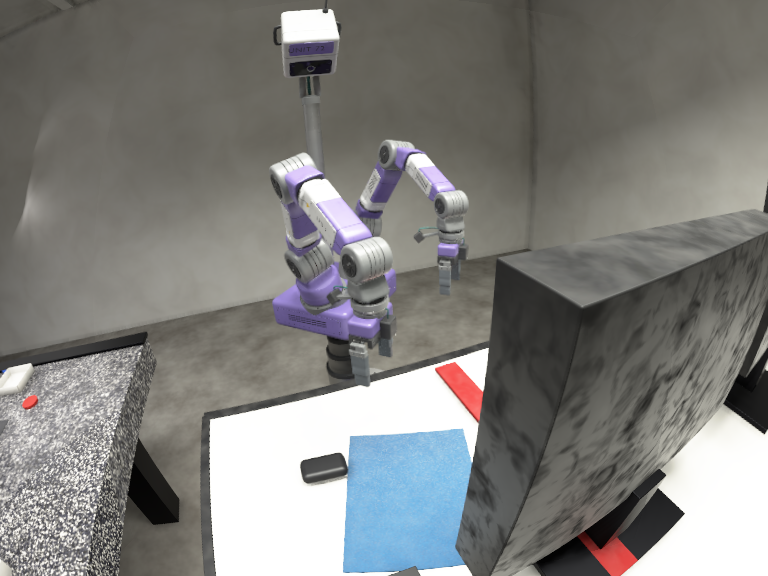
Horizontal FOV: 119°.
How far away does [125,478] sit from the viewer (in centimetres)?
72.0

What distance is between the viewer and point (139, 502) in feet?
3.780

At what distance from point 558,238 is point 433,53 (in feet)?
7.472

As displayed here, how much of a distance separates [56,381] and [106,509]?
654mm

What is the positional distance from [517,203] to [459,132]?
109.8 centimetres

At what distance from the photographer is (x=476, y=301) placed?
3.059 meters

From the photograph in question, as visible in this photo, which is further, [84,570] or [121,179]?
[121,179]

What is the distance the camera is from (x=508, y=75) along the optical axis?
10.634 feet

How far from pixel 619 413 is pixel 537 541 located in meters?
0.196

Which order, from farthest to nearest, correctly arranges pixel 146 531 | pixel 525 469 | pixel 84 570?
pixel 146 531, pixel 84 570, pixel 525 469

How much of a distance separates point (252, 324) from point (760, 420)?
3148mm

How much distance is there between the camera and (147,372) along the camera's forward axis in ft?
3.671

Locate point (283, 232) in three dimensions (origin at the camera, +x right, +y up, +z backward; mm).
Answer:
(-877, 484, -3128)

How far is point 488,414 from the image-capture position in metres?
0.286

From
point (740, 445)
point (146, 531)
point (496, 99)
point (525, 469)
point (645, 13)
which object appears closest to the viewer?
point (525, 469)

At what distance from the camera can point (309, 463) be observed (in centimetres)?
74.4

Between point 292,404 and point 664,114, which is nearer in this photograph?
point 292,404

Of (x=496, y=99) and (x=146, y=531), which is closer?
(x=146, y=531)

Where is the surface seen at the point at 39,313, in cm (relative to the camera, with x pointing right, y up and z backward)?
(-331.5, -24.5, -246.6)

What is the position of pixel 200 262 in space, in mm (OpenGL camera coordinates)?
(-1598, 222, -2953)

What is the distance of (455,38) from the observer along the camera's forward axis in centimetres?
291.8

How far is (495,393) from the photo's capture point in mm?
271

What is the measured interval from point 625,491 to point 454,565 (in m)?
0.330
